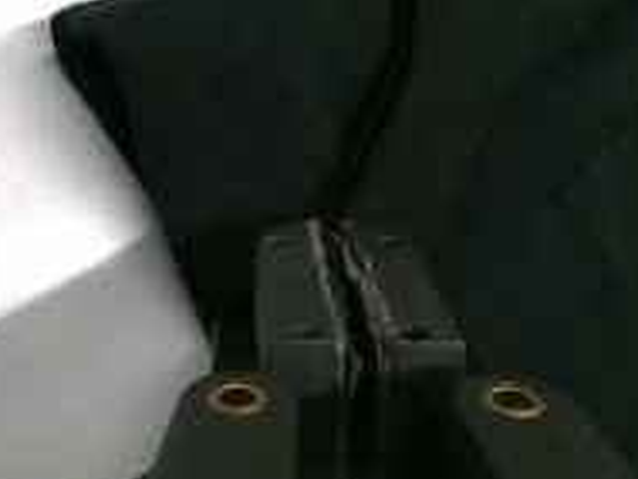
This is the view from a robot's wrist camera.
Is the point at (393,365) nearer than 1 inch to the camera or not? Return JSON. Answer: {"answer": false}
At what distance from the camera does the point at (433,291) appear? Use inches. No need to be exact. Return JSON. Answer: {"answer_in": 3}
Distance of the point at (572,231) from the lens? Use inches. No need to be exact. Return JSON. Answer: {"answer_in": 7}
Answer this for the image: the point at (605,5) closer to the camera than the point at (52,65)? Return JSON. Answer: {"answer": false}
Judging from the image, how far is the point at (237,52) from the point at (393,365)? Use inches. No need to be exact. Return JSON. Answer: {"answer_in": 2}
From the camera, how far is the point at (312,123)? Use inches. No need to be exact. Return JSON. Answer: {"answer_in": 5}
Depth of the point at (237,52) from the viewer? Use inches. No need to be exact. Return JSON. Answer: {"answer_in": 4}
